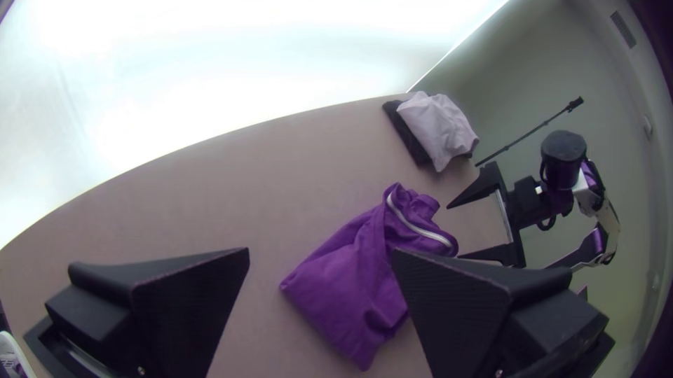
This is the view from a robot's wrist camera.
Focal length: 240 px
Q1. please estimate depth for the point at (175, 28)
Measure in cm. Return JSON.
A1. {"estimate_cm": 22.8}

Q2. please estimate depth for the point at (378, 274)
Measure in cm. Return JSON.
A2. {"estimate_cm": 31.6}

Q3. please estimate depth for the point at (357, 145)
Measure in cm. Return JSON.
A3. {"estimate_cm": 46.5}

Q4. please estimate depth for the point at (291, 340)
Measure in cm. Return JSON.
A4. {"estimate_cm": 27.2}

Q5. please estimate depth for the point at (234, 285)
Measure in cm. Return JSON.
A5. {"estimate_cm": 9.1}

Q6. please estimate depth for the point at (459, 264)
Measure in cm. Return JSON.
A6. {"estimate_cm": 6.5}

